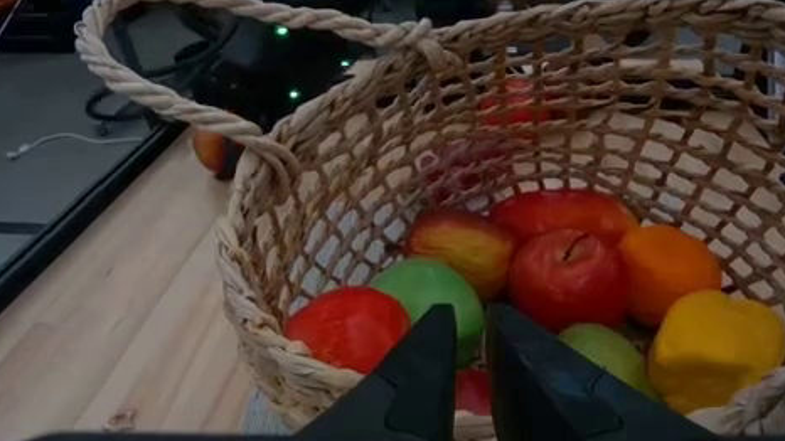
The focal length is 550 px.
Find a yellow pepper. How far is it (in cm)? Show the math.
Position in the image: (721, 335)
Endpoints: (653, 386), (766, 306)
Size in the image = sqrt((766 - 653)**2 + (386 - 306)**2) = 138 px
Physical size ~ 8.0 cm
Depth = focal length * physical size / size in the image = 550 * 8.0 / 138 = 31.9 cm
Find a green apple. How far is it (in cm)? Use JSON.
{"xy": [418, 281], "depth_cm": 33.0}
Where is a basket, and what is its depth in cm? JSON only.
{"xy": [740, 123], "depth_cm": 31.0}
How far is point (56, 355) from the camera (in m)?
0.406
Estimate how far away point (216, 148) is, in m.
0.576
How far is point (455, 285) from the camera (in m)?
0.334
